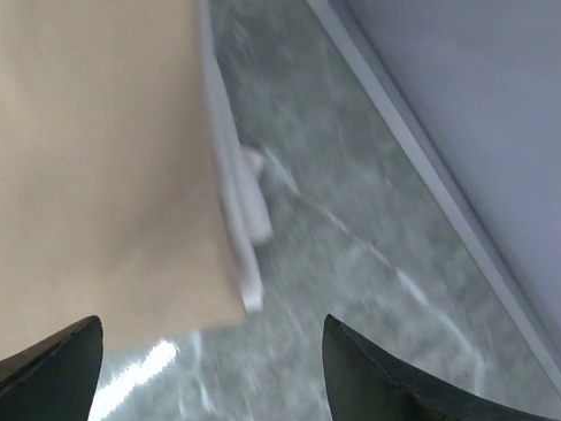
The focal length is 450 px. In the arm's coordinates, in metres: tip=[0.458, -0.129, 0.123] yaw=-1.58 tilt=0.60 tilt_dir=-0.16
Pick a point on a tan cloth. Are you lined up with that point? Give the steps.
Tan cloth: at (35, 189)
Where the gripper would land if lowered straight down: (203, 285)
Gap right in the image ≈ -0.068 m
Gap up in the image ≈ 0.041 m
Image right, in the arm's axes = (cos(yaw), sin(yaw)) = (cos(-1.58), sin(-1.58)) = (-0.009, -1.000)
Image up, in the arm's axes = (-sin(yaw), cos(yaw)) = (1.000, -0.009)
Move = gap right × image right + gap up × image up = -0.068 × (-0.009, -1.000) + 0.041 × (1.000, -0.009) = (0.042, 0.068) m
New position = tip + move = (0.458, -0.129) + (0.042, 0.068) = (0.500, -0.061) m
Length of the move = √(0.042² + 0.068²) = 0.080 m
Lined up (within 0.02 m)? 0.080 ≥ 0.02, so no
